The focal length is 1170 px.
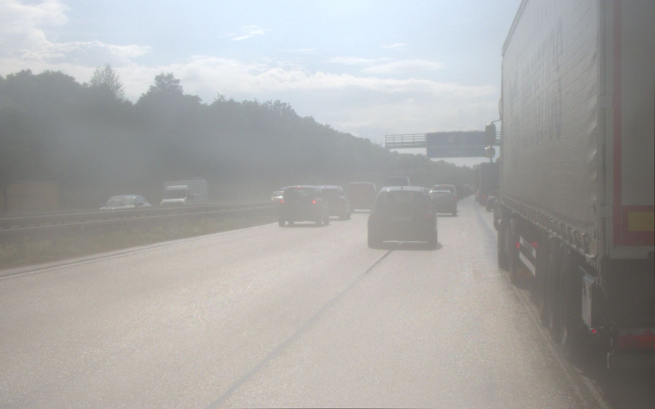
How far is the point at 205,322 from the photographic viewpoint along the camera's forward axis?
43.1 feet

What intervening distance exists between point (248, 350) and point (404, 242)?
2084 centimetres

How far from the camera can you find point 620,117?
7.28 m

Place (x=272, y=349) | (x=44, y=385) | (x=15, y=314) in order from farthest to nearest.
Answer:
(x=15, y=314) > (x=272, y=349) > (x=44, y=385)

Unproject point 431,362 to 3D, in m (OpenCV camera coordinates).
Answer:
(0.95, 1.45, 10.50)

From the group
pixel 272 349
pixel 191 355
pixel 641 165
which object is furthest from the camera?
pixel 272 349

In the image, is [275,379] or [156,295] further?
[156,295]

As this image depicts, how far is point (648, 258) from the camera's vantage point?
7.20 metres

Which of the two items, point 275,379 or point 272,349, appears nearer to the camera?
point 275,379

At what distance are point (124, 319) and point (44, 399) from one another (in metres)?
5.31

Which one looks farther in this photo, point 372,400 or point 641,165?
point 372,400

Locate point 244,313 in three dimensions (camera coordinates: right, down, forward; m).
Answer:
(-0.97, 1.35, 14.07)

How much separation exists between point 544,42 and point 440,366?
354 centimetres

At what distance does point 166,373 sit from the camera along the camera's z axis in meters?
9.69

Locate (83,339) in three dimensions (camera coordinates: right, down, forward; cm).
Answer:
(-238, 136, 1151)

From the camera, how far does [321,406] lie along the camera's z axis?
8.12m

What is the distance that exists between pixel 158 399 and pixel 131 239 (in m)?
21.4

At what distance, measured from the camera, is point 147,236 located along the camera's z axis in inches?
1217

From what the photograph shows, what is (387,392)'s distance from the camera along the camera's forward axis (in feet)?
28.2

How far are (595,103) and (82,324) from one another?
24.0ft

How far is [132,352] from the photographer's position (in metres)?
10.8

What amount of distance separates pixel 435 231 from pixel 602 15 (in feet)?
72.4

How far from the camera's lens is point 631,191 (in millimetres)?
7050
